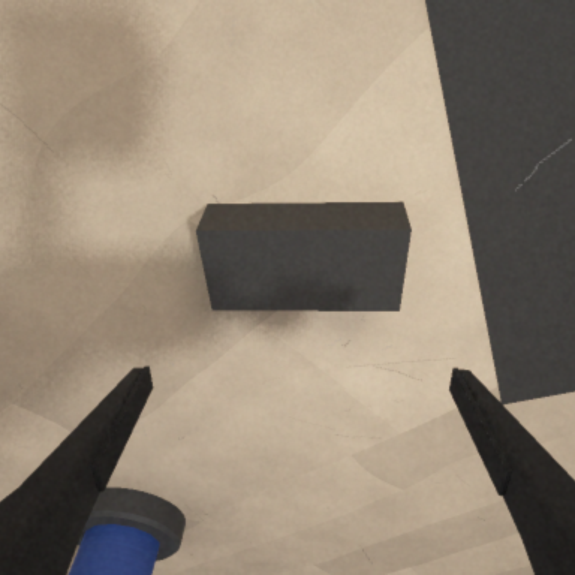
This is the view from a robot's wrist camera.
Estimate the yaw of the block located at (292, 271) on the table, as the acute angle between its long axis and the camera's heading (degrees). 83
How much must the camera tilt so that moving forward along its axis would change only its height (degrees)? 39
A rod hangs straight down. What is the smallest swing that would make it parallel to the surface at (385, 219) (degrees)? 0
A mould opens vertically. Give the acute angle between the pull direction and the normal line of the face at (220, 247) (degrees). 0
